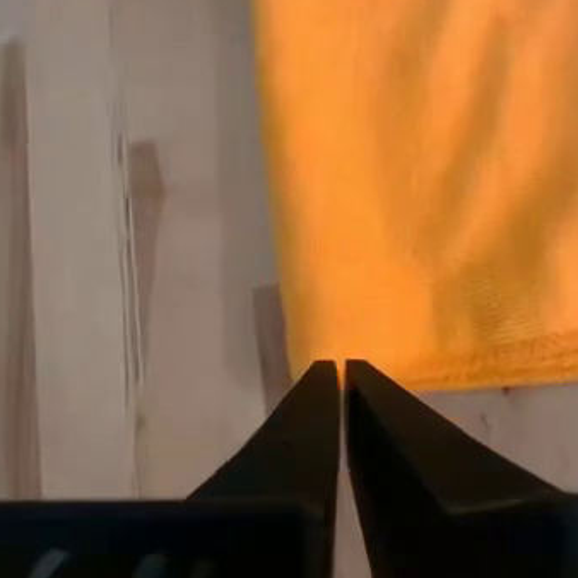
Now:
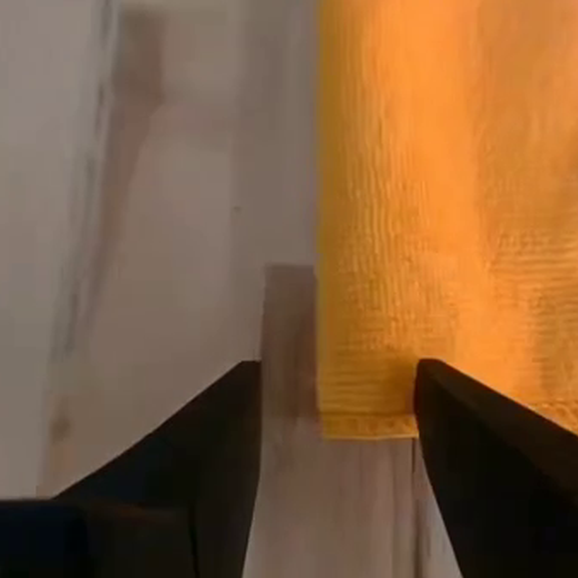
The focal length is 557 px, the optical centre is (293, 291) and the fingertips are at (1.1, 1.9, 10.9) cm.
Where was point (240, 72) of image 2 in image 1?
[215, 165]
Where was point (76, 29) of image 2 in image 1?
[102, 164]
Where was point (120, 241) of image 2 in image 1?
[155, 291]
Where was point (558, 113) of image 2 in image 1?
[428, 160]
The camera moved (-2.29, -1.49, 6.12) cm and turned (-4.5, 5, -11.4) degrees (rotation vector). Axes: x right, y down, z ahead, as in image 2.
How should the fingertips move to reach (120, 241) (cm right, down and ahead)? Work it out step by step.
Same point in image 1: (155, 291)
Lens distortion: small
Corrected for the turn = (155, 291) rotated by (4.5, -5, 11.4) degrees = (109, 214)
Parallax in y = 214 - 241 = -27 px
Pixels from centre = 214 - 291 = -77 px
Depth = (focal length * move down - pixels from centre * move ahead) / parallax = (557 * (-1.49) - (-77) * 6.12) / (-27) = (-829.93 - (-471.24)) / (-27) = -358.69 / (-27) = 13.3 cm
Right of the camera = (x - centre x) * depth / focal length = (120 - 293) * 13.3 / 557 = -4.1 cm
Down from the camera = (y - centre y) * depth / focal length = (241 - 291) * 13.3 / 557 = -1.2 cm
Offset = (right, down, depth) - fingertips = (-4.1, -1.2, 13.3) - (1.1, 1.9, 10.9) = (-5.2, -3.1, 2.4) cm
Between the fingers? no
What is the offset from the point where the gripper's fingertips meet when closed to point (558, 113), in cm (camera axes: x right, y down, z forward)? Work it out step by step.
Same point in image 1: (428, 160)
Lens distortion: small
Corrected for the turn = (428, 160) rotated by (4.5, -5, 11.4) degrees = (407, 141)
Parallax in x = 407 - 558 = -151 px
Pixels from centre = 407 - 293 = 114 px
Depth = (focal length * move right - pixels from centre * move ahead) / parallax = (557 * (-2.29) - 114 * 6.12) / (-151) = (-1275.53 - 697.68) / (-151) = -1973.21 / (-151) = 13.1 cm
Right of the camera = (x - centre x) * depth / focal length = (558 - 293) * 13.1 / 557 = 6.2 cm
Down from the camera = (y - centre y) * depth / focal length = (113 - 291) * 13.1 / 557 = -4.2 cm
Offset = (right, down, depth) - fingertips = (6.2, -4.2, 13.1) - (1.1, 1.9, 10.9) = (5.1, -6.1, 2.2) cm
Between the fingers? no
